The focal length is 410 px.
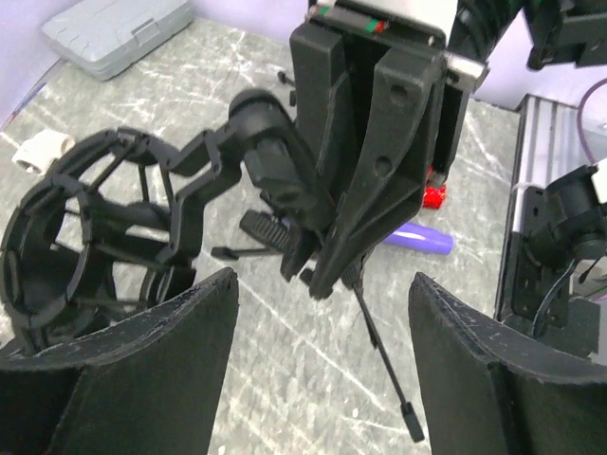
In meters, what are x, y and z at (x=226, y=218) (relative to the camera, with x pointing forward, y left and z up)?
(0.545, 0.099, 0.012)

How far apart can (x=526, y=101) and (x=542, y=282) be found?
0.34 m

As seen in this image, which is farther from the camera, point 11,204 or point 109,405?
point 11,204

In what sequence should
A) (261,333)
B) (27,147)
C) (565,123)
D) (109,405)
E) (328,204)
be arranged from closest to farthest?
(109,405) → (328,204) → (261,333) → (27,147) → (565,123)

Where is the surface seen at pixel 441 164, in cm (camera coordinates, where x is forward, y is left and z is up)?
(21.0, -7.3, 3.3)

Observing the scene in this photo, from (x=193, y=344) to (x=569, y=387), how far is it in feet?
0.28

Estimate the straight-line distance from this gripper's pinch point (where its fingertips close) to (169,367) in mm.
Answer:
70

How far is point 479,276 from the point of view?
1.684 ft

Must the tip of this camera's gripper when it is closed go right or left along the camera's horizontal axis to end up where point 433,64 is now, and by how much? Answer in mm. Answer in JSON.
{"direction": "right", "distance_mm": 40}

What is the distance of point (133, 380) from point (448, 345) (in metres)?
0.07

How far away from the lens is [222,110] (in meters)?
0.63

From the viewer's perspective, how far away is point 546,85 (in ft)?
2.10

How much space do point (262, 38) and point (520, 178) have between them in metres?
0.48

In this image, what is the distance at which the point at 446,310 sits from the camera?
0.10 meters

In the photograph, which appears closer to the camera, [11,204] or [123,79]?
[11,204]

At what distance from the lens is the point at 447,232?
21.32 inches

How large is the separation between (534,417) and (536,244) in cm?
51.7

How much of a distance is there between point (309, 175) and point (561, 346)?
0.47 meters

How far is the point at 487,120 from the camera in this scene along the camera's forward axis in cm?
63.5

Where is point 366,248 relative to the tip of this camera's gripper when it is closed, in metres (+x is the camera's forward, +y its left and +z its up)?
(0.065, -0.026, 0.007)

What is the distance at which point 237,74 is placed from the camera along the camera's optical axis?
0.67 metres

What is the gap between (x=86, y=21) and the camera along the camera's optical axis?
639 mm

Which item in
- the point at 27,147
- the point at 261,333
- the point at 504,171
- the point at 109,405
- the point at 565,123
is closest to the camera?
the point at 109,405

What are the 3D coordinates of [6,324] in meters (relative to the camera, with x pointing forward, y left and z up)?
(0.481, 0.329, -0.108)

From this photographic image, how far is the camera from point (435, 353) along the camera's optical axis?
103mm

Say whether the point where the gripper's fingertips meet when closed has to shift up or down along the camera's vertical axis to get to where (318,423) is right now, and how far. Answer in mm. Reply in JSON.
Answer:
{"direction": "down", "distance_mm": 191}

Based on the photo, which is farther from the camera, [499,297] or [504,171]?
[504,171]
